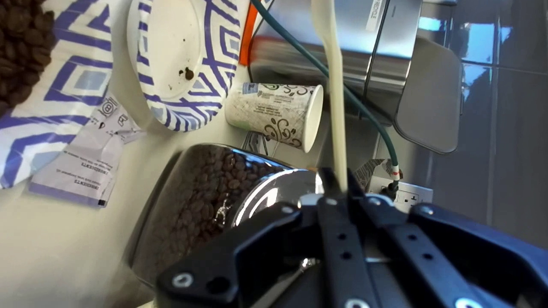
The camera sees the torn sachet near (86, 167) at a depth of 216 mm.
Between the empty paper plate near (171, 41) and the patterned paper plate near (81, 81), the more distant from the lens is the empty paper plate.
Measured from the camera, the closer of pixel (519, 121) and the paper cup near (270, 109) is the paper cup near (270, 109).
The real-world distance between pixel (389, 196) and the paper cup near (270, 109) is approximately 304 mm.
